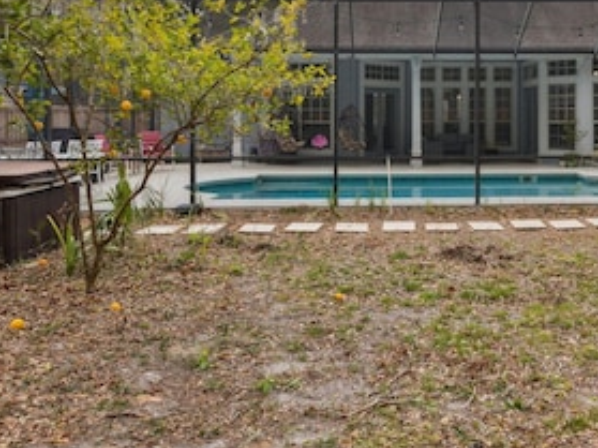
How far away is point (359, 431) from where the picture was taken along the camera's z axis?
2816mm

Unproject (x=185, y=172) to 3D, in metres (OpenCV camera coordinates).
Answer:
(-1.95, -0.96, 12.53)

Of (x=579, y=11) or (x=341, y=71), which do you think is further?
(x=341, y=71)

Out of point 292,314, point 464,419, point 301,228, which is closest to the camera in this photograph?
point 464,419

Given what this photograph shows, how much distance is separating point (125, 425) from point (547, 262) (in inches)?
143

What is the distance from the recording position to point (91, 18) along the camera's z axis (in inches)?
173

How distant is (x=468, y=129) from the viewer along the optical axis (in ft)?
50.6

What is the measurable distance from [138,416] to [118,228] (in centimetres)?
307

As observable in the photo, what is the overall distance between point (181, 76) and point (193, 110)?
263 millimetres

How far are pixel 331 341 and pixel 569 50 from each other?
11.5 meters

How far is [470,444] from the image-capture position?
8.67 ft

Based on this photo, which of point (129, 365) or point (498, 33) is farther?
point (498, 33)

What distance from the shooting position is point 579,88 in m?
14.0

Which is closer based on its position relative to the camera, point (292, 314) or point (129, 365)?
point (129, 365)

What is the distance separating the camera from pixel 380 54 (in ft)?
45.4

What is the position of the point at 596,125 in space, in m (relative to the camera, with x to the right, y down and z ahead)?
(6.49, -2.12, 13.99)

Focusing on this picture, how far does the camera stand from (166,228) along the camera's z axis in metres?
7.57

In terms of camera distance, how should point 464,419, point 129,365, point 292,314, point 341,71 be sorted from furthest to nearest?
point 341,71
point 292,314
point 129,365
point 464,419

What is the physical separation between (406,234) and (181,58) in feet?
10.4

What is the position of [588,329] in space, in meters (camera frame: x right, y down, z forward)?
(1.65, 0.60, 3.79)

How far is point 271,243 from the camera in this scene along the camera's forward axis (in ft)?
21.7

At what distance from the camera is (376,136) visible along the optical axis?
15.2 m

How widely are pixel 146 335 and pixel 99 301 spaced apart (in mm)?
835
